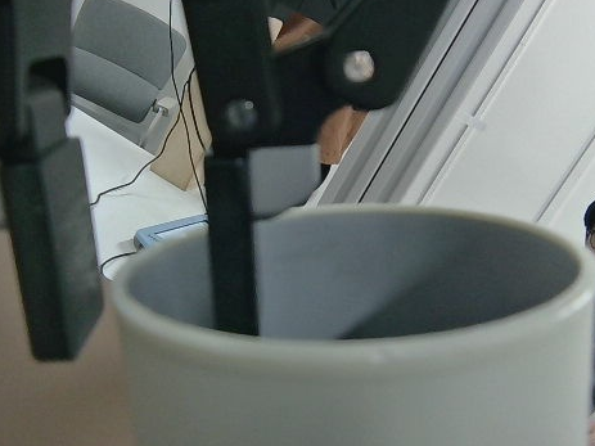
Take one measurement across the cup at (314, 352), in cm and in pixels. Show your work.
Actual size ≈ 8.1 cm
Edges: (124, 352), (591, 352)
Apparent size = 591 − 124 = 467 px
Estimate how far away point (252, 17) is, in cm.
9.0
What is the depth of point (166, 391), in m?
0.095
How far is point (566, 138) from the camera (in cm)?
225.7
